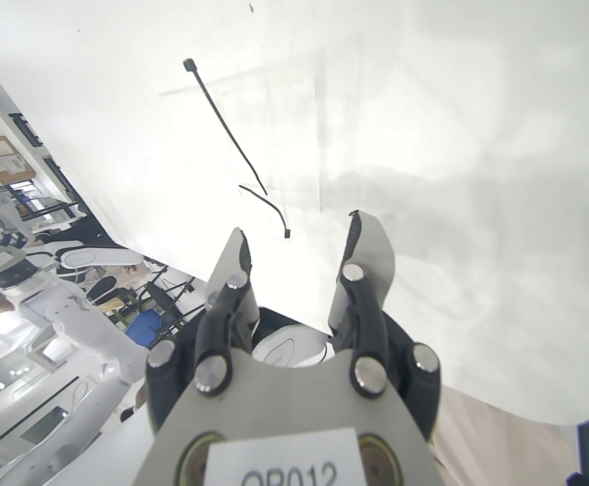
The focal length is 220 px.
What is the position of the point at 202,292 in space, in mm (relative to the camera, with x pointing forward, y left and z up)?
(2881, 1325, -814)

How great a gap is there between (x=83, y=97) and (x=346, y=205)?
1.296 ft

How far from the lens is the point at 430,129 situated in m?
0.102

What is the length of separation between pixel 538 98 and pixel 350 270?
99 mm

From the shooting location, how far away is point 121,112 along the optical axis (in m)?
0.245

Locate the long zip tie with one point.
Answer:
(226, 128)

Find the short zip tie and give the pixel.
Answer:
(287,234)

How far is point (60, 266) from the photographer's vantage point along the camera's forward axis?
1.357 metres

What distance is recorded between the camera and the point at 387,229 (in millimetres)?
140

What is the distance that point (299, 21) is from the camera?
10.7 centimetres

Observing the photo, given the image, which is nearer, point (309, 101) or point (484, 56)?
point (484, 56)

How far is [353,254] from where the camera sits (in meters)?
0.093

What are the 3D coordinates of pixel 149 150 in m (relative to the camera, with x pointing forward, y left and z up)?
(0.256, 0.185, 0.105)

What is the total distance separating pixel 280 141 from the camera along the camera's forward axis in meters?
0.150

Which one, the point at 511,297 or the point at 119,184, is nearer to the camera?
the point at 511,297

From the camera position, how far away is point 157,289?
2.432 metres

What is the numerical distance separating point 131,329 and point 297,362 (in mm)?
2677

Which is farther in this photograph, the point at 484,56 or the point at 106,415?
the point at 106,415
